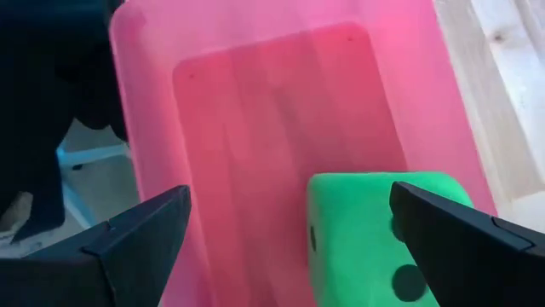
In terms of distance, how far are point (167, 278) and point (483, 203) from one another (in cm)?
16.5

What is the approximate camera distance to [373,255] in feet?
0.426

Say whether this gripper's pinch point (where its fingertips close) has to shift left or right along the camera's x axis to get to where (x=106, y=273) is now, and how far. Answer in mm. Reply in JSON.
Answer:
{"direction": "left", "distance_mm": 47}

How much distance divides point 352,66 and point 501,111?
0.402 feet

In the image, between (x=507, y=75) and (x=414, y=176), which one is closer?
(x=414, y=176)

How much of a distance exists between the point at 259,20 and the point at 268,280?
205mm

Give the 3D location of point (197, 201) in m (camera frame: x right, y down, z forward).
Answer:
(-0.058, 0.039, 0.218)

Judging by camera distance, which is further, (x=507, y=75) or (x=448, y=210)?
(x=507, y=75)

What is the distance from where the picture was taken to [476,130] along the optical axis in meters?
0.216

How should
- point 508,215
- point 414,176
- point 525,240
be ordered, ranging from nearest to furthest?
1. point 525,240
2. point 414,176
3. point 508,215

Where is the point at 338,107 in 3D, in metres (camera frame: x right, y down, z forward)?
(0.054, -0.036, 0.222)

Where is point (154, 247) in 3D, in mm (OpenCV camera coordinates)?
(-34, 27, 79)

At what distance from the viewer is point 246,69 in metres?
0.227

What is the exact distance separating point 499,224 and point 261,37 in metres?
0.205

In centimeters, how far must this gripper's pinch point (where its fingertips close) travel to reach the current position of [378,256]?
5.4

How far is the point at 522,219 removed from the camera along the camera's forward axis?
210 millimetres

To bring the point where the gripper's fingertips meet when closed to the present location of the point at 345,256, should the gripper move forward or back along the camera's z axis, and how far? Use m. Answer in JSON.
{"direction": "forward", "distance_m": 0.022}

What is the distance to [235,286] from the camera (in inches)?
8.41

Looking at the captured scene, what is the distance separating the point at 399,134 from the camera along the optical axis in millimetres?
218

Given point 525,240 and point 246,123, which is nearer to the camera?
point 525,240

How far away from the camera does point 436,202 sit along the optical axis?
0.282 feet

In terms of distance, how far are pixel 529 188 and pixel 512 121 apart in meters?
0.053

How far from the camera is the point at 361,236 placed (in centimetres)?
13.2

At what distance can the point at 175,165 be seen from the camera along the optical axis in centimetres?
21.4

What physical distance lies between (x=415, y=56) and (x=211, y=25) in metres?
0.146

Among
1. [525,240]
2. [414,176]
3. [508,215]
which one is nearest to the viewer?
[525,240]

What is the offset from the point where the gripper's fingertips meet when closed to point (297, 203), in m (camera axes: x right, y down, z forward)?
(0.010, 0.021, 0.108)
